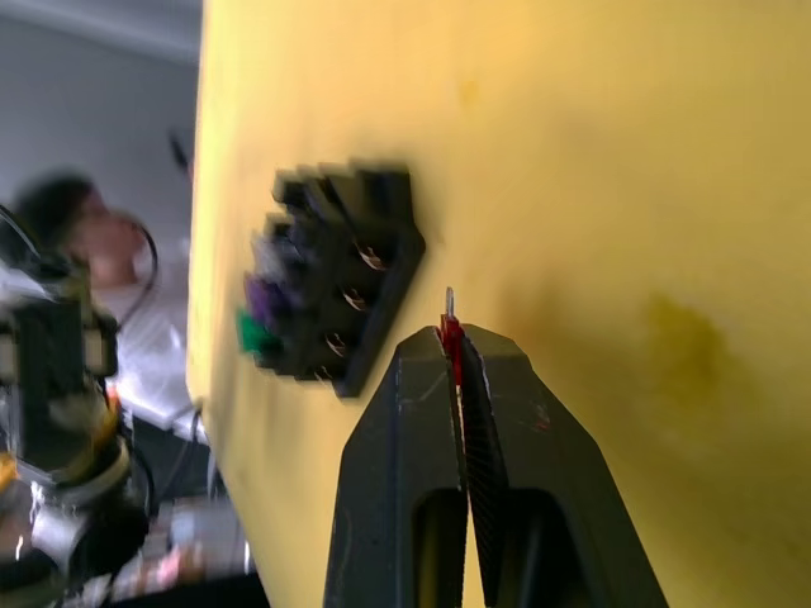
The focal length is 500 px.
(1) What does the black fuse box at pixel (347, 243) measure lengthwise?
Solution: Around 7.6 centimetres, longest side.
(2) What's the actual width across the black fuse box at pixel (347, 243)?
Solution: Looks like 4.4 centimetres.
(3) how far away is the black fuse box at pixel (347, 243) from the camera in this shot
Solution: I'd say 15.0 centimetres.
